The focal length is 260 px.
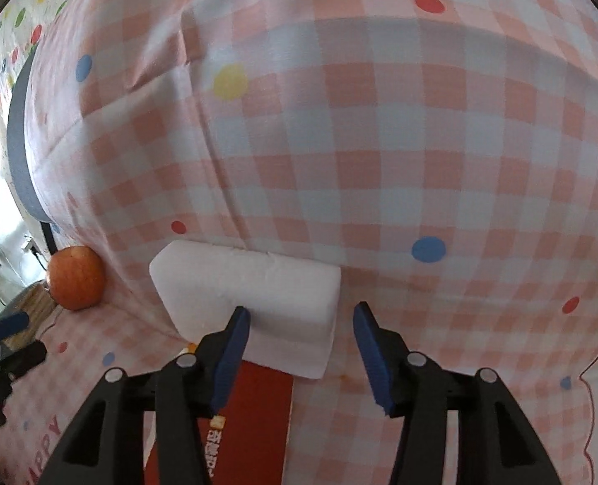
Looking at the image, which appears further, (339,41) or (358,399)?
(358,399)

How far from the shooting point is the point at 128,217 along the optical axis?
4.84 inches

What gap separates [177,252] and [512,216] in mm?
158

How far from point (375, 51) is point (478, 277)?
10.1cm

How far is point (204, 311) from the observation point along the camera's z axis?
124mm

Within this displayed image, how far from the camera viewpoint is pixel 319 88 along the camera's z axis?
0.071 m

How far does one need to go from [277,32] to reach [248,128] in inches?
1.46

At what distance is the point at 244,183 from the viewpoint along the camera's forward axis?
100mm

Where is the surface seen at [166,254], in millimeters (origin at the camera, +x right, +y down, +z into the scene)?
(-71, 6, 124)

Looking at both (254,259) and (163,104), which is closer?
(163,104)

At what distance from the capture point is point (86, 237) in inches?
6.93

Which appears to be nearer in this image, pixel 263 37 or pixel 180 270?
pixel 263 37

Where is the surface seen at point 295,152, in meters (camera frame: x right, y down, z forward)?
(-0.001, -0.032, 0.087)

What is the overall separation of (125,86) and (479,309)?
20.3 centimetres

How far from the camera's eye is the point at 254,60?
0.229ft

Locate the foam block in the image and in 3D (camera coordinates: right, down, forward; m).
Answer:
(251,298), at (-0.021, 0.025, 0.110)

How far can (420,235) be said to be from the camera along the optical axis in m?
0.092

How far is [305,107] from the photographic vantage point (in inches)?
2.99
